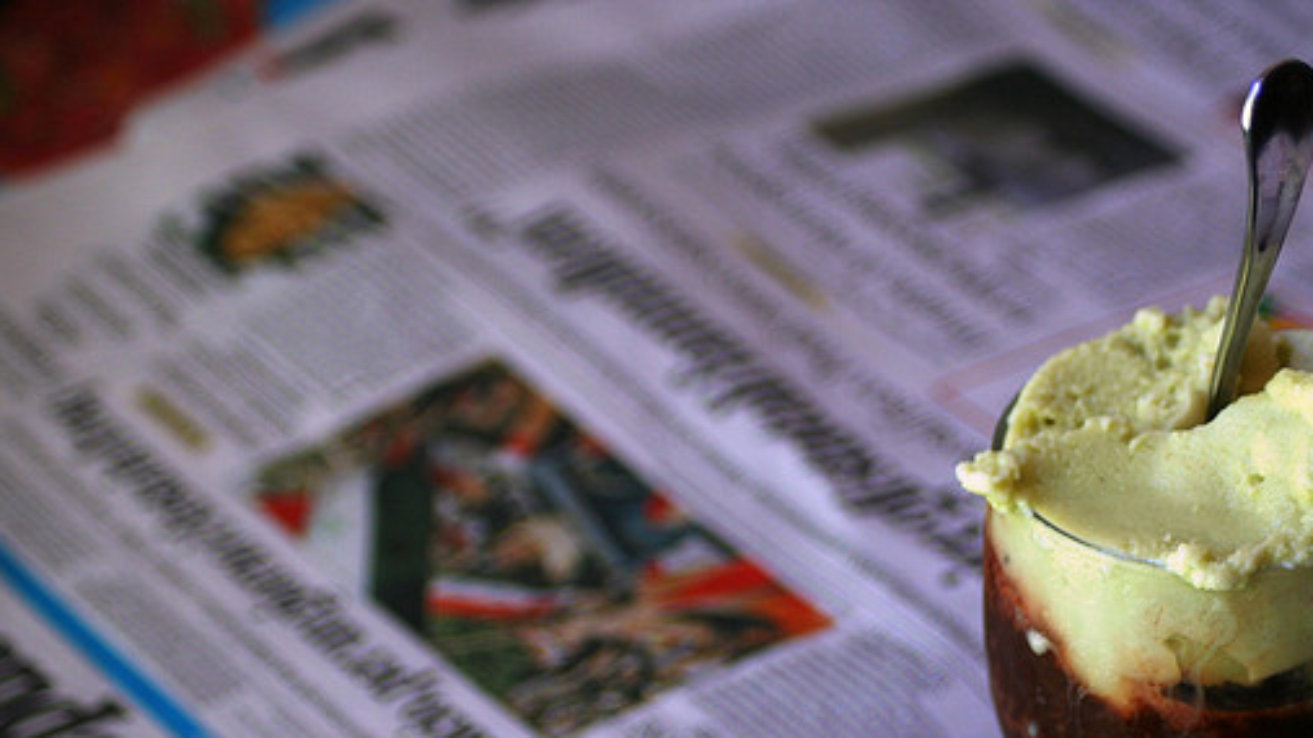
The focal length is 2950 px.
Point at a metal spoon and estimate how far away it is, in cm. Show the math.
Position in the image: (1267, 200)
Opposite edges: (1210, 418), (1296, 60)
Size in the image = sqrt((1296 - 1210)**2 + (418 - 60)**2) = 368 px
Actual size ~ 5.8 cm
Depth = focal length * actual size / size in the image = 2950 * 5.8 / 368 = 46.5 cm
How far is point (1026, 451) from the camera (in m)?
0.470
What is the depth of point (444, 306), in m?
0.752
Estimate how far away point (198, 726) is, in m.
0.621
